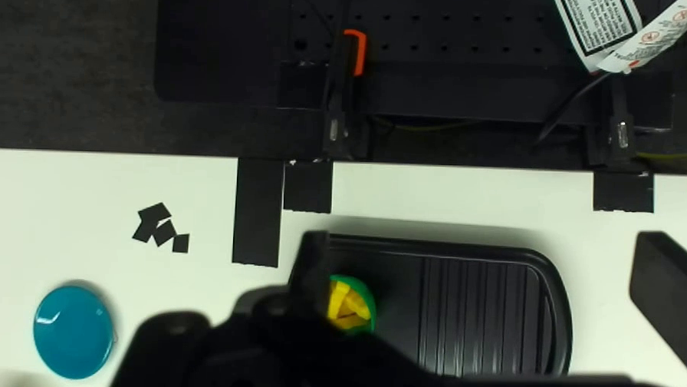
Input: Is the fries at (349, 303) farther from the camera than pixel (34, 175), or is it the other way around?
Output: pixel (34, 175)
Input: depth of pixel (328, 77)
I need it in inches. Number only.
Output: 18.1
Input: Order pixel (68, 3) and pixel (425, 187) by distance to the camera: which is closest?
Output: pixel (425, 187)
